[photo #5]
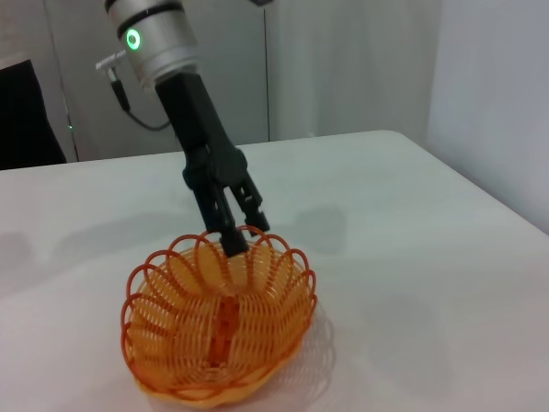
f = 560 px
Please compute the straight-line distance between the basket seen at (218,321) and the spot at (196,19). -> 1773mm
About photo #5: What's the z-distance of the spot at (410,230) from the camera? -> 613mm
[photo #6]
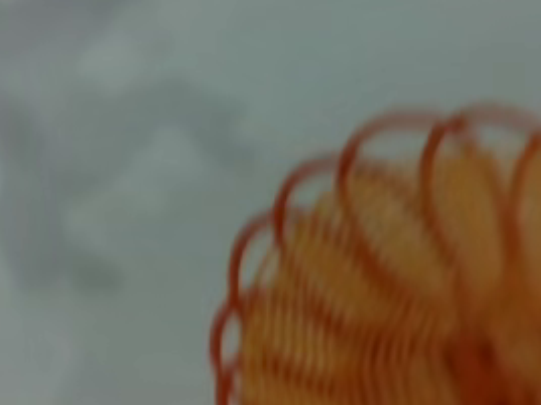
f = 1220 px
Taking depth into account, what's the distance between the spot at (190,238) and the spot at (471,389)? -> 150mm
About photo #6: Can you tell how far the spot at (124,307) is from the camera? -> 434mm
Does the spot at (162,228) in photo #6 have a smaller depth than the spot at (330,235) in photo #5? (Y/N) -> Y
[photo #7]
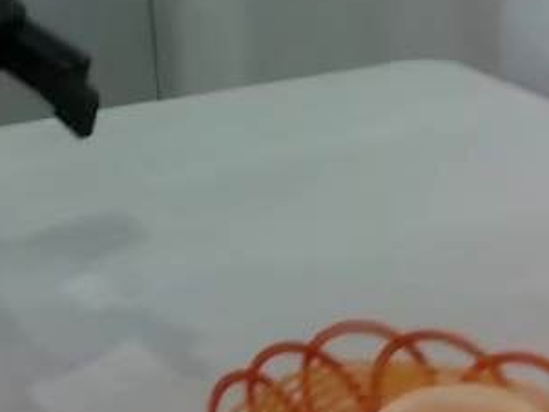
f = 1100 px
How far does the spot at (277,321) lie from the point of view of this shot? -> 536mm
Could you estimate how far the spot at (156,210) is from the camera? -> 664mm
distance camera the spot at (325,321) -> 536mm
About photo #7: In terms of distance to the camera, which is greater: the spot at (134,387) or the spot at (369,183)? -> the spot at (369,183)
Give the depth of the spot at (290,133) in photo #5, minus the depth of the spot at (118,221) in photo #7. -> 1396mm
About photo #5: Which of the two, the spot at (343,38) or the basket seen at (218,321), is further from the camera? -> the spot at (343,38)
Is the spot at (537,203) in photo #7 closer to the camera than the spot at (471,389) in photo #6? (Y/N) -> N
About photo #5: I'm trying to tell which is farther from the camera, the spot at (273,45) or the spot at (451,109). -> the spot at (273,45)
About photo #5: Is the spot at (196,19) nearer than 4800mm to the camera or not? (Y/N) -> Y
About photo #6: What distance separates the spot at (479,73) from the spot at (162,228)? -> 136mm
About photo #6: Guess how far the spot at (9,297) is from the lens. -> 453mm
